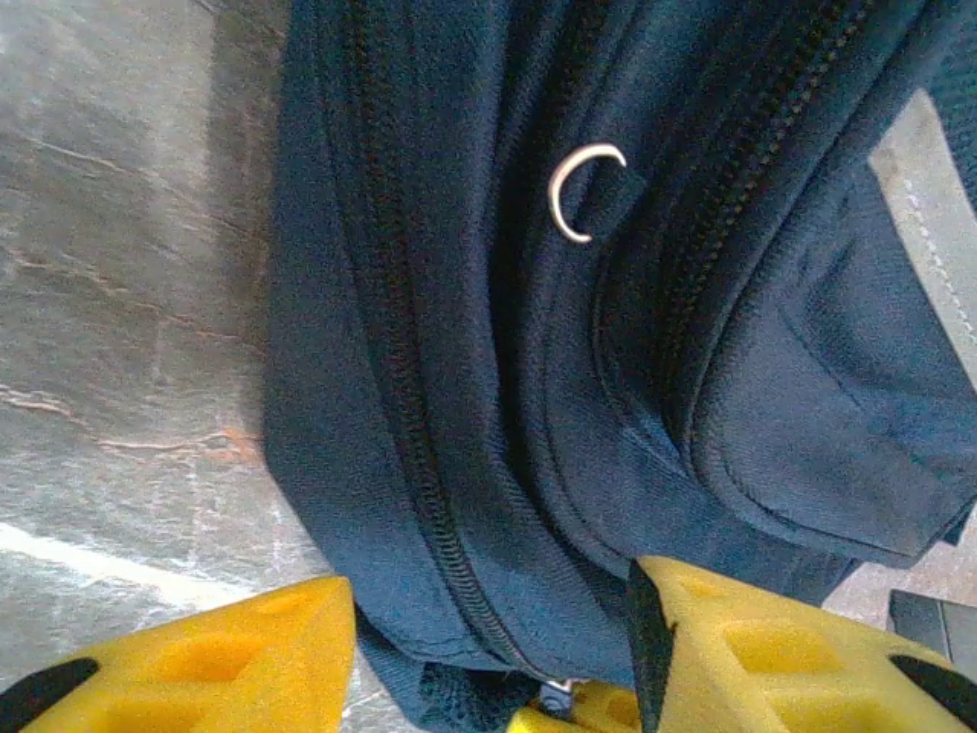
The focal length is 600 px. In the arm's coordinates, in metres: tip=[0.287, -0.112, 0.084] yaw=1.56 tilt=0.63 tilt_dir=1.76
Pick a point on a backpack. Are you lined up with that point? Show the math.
Backpack: at (480, 419)
Where the gripper would land if lowered vertically: (377, 484)
Error right in the picture ≈ 0.015 m
Error up in the picture ≈ 0.017 m
Picture right, in the arm's axes = (cos(yaw), sin(yaw)) = (cos(1.56), sin(1.56)) = (0.011, 1.000)
Picture up, in the arm's axes = (-sin(yaw), cos(yaw)) = (-1.000, 0.011)
Move = error right × picture right + error up × picture up = 0.015 × (0.011, 1.000) + 0.017 × (-1.000, 0.011) = (-0.017, 0.015) m
Target = tip + move = (0.287, -0.112) + (-0.017, 0.015) = (0.270, -0.097) m
Distance to move = √((-0.017)² + 0.015²) = 0.023 m
Lined up (within 0.02 m)? 0.023 ≥ 0.02, so no
